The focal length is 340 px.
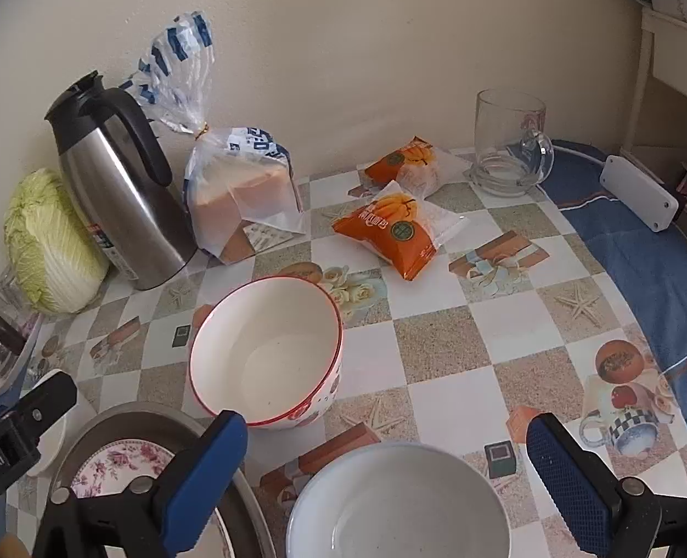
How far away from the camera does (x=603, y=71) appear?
0.33 m

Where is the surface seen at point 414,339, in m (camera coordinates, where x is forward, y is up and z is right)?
(0.256, -0.047, 0.055)

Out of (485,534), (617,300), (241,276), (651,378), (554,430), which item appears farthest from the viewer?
(241,276)

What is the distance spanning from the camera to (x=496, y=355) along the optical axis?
230mm

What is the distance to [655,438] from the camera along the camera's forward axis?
0.14 m

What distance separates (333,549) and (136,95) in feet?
1.35

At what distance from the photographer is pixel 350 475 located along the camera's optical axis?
15.9cm

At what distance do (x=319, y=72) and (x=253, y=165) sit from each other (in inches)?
6.57

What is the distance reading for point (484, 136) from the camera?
33.4 cm

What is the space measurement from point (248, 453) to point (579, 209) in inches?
16.35

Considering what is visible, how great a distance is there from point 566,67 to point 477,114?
0.688ft

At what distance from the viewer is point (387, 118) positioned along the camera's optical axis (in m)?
0.41

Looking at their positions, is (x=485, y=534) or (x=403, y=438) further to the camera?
(x=403, y=438)

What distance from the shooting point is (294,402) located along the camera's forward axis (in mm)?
237

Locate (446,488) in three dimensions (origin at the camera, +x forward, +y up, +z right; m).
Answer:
(0.153, -0.115, 0.055)

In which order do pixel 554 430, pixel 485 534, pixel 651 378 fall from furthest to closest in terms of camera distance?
pixel 651 378, pixel 485 534, pixel 554 430

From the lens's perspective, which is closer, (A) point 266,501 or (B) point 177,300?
(A) point 266,501

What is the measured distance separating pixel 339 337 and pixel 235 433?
0.11m

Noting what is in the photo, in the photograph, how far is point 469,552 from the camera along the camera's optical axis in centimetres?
13.0

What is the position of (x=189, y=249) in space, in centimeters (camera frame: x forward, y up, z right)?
(39.6, 4.1, -19.6)

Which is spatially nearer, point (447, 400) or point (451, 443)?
point (451, 443)

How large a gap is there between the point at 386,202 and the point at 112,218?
29.9 centimetres

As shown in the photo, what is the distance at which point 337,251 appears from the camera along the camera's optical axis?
34.1 centimetres
